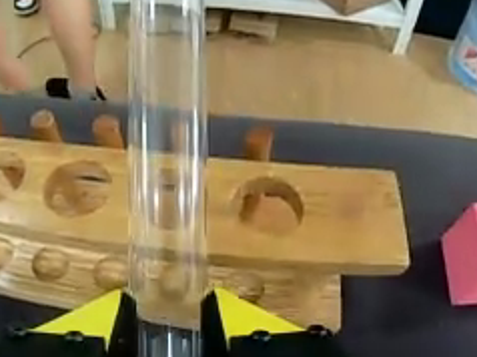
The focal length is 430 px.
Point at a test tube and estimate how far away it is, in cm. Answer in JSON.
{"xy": [169, 15], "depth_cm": 10.6}
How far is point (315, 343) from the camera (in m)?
0.077
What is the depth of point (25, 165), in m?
0.139
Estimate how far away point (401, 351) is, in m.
0.165
